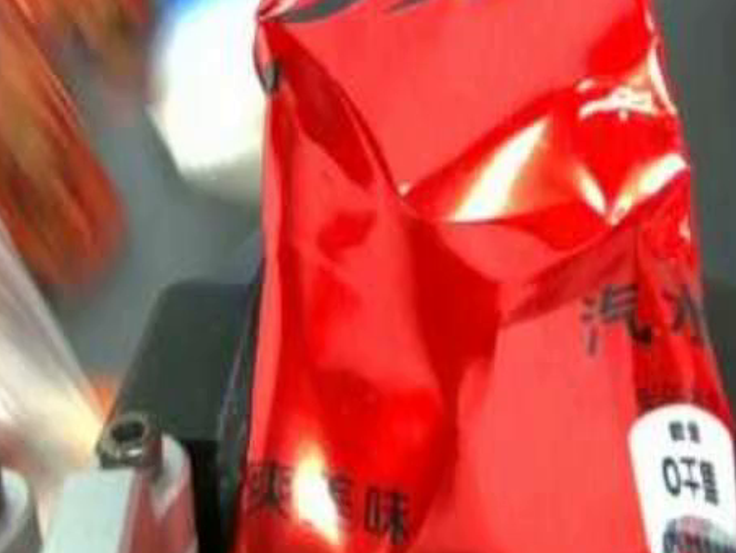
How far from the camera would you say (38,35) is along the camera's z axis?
10.80 inches

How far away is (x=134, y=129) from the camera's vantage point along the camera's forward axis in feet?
0.889

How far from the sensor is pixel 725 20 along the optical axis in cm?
29.1

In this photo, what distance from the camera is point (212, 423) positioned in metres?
0.094

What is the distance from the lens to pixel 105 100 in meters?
0.278

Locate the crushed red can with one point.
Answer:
(483,310)

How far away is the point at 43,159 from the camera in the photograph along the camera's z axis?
24.1cm

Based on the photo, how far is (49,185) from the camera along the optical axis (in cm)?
23.8

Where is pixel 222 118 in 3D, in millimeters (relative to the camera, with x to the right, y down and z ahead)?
(-45, -37, 249)

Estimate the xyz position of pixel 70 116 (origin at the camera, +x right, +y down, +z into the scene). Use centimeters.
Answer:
(-9.5, -3.8, 25.4)

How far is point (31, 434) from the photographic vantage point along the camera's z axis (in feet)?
0.541
